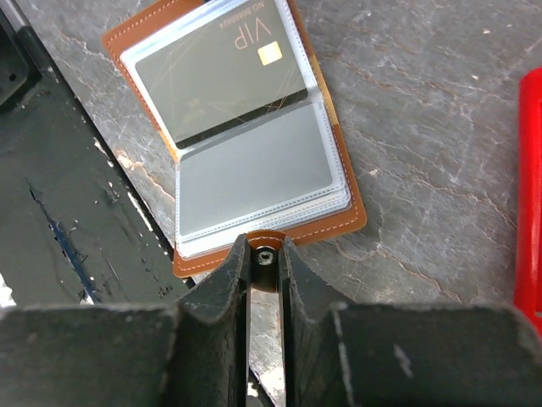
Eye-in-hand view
(1) What distance separates the point at (214, 254) from the camera (mm)? Just the number.
Solution: 169
(2) Could you figure out which of the point at (232, 307) and the point at (343, 86) is farther away?
Solution: point at (343, 86)
(3) Estimate the camera's range to the point at (384, 151). Use mm. Just the number.
Solution: 185
(4) What is the depth value of the point at (492, 157) (mm)? Just the number.
Solution: 172
(5) How far would I have to move to get from the point at (384, 151) to the point at (461, 41) in a straight line (mm)? Just the number.
Solution: 73
(6) Please determine how far apart the point at (492, 157) and the point at (273, 374) are. Use mm. Just the number.
Solution: 168
(7) please estimate depth for the point at (273, 374)
Use mm. Just the number.
Solution: 188
